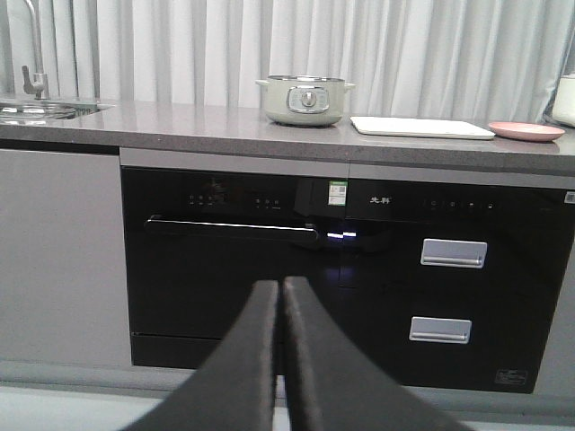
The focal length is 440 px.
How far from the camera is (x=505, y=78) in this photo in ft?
5.427

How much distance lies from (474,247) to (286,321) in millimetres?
1199

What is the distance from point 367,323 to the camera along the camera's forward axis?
1.271 metres

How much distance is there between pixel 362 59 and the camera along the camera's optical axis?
1.665 metres

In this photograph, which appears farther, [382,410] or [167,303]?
[167,303]

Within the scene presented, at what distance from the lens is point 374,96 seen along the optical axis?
5.470 ft

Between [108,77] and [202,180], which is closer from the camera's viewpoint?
[202,180]

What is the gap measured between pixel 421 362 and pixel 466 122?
31.94 inches

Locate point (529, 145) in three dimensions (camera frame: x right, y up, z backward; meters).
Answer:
(0.655, 0.135, -1.170)

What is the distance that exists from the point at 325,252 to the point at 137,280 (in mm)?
526

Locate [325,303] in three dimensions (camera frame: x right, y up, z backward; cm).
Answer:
(13.6, -29.9, -125.5)

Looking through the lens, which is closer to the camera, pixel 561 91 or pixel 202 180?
pixel 202 180

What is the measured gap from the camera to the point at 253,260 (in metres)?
1.216

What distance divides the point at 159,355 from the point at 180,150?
2.067 feet

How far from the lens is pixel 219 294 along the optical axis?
1.254 metres

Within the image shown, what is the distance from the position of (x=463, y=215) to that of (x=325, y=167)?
1.238 feet

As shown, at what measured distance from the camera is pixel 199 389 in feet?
0.228

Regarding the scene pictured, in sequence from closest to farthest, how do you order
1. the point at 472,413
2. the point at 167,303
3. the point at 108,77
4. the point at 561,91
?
the point at 167,303 → the point at 472,413 → the point at 561,91 → the point at 108,77

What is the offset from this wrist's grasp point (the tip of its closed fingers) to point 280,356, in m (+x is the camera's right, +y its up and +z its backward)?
(0.001, -0.012, 0.003)

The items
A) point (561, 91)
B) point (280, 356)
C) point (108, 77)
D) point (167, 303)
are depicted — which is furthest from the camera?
point (108, 77)

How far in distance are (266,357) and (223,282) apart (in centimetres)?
118.8

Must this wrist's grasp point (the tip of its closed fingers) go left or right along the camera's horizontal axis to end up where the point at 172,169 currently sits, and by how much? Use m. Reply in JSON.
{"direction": "left", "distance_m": 0.267}

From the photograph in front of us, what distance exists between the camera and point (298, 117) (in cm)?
127.5

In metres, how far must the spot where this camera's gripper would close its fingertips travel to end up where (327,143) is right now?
1.005

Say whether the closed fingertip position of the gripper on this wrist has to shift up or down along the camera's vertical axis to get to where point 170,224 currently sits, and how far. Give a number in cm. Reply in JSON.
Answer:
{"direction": "down", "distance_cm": 4.2}

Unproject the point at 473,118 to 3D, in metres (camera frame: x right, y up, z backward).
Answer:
(0.739, 0.300, -1.689)

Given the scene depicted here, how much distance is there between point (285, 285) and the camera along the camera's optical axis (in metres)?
0.113
